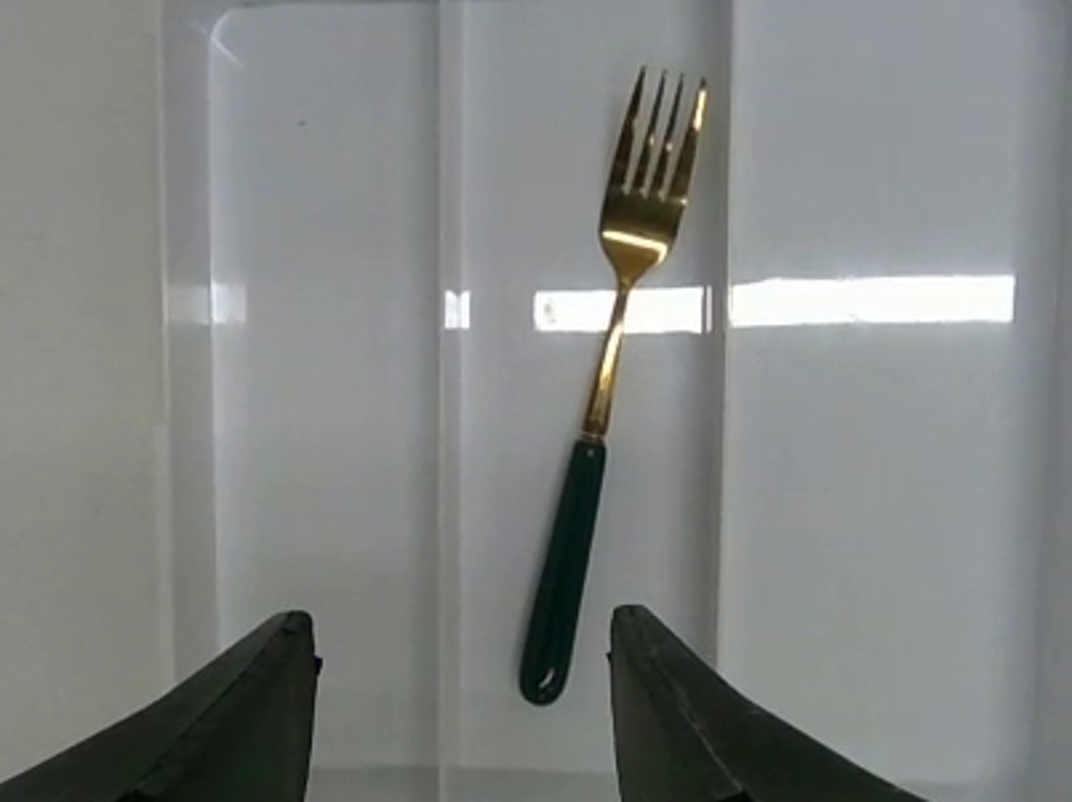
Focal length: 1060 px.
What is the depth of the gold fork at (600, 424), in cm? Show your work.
Actual span ≈ 19.4 cm
Edge pixels: (545, 703), (670, 78)
Apparent span = √((670 − 545)² + (703 − 78)²) = 637 px
Depth = focal length × actual span / apparent span = 1060 × 19.4 / 637 = 32.3 cm
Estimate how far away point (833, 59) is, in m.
0.311
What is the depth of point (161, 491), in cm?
34.2
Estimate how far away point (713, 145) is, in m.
0.315
